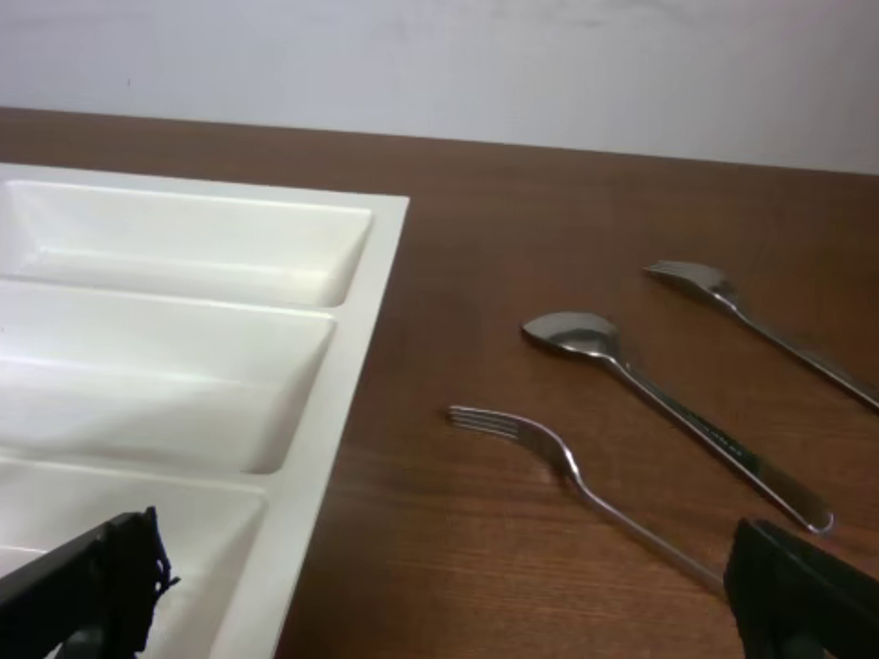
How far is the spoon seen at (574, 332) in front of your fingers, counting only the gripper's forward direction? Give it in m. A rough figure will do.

about 0.25 m

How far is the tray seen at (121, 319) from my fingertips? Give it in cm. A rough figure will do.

about 27 cm

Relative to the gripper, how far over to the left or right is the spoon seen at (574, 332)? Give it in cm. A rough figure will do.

right: 8 cm

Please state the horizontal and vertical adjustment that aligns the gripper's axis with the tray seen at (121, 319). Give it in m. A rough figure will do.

left: 0.17 m, down: 0.05 m

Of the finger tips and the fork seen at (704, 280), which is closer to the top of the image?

the fork seen at (704, 280)

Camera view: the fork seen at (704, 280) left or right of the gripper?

right

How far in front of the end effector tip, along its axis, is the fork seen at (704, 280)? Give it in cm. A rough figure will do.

about 31 cm

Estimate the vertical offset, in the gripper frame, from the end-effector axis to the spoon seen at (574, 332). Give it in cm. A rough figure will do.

down: 8 cm

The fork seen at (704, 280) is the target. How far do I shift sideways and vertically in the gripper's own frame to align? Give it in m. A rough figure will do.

right: 0.18 m, down: 0.07 m

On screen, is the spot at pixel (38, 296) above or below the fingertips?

above

